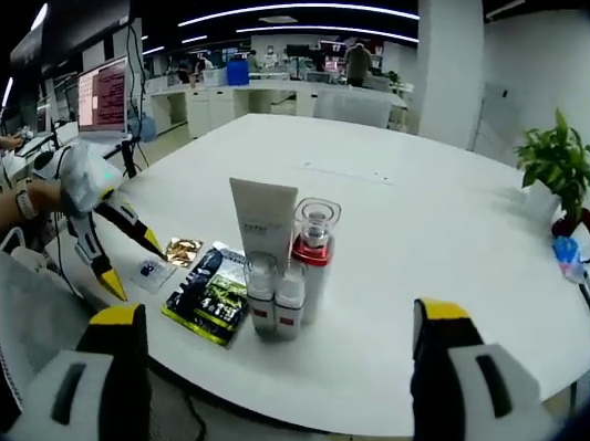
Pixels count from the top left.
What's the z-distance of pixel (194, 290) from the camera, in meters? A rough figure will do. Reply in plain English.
The z-distance from the camera to pixel (194, 290) is 0.31 m.
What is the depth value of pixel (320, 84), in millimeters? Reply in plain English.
The estimated depth of pixel (320, 84) from the camera is 2794 mm.
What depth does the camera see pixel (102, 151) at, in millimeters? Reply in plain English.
The camera sees pixel (102, 151) at a depth of 428 mm.
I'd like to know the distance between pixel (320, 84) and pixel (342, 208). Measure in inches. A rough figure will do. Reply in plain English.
The 3D distance between pixel (320, 84) and pixel (342, 208) comes to 116 in.
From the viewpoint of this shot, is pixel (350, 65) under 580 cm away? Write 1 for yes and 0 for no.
1
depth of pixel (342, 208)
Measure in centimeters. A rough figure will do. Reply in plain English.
Looking through the camera, pixel (342, 208) is about 49 cm away.
